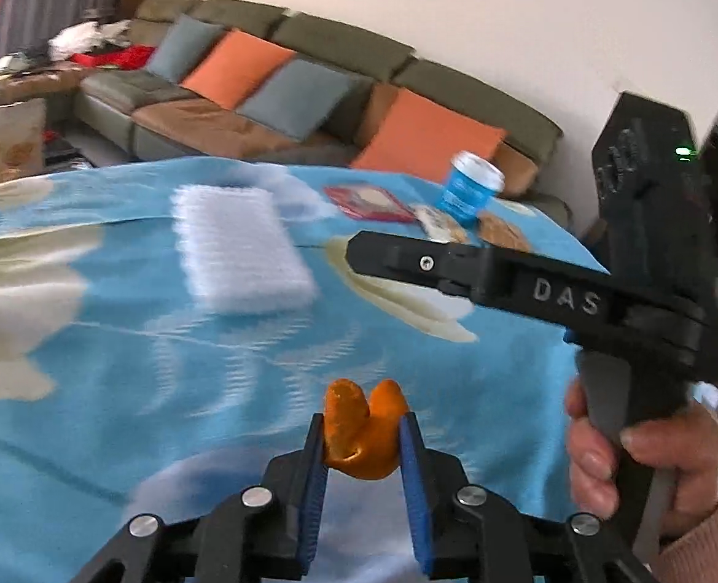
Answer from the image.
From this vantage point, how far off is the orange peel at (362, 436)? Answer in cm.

10.3 cm.

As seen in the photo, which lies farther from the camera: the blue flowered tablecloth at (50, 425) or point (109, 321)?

Point (109, 321).

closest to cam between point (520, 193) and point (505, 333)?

Point (505, 333).

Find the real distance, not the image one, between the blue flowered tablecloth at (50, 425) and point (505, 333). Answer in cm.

32.3 cm.

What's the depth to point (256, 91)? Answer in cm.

149.0 cm.

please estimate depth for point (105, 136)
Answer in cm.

144.7 cm.

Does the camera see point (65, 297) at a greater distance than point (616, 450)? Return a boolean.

True

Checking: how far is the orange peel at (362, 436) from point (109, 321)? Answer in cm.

13.6 cm.

